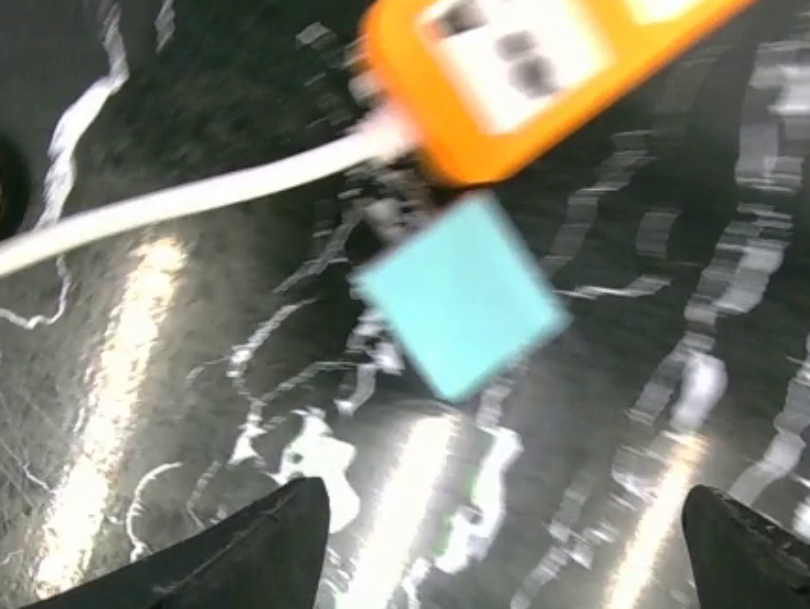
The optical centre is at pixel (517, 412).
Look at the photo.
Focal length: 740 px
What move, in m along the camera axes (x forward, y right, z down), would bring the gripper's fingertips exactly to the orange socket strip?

(0.032, -0.002, -0.108)

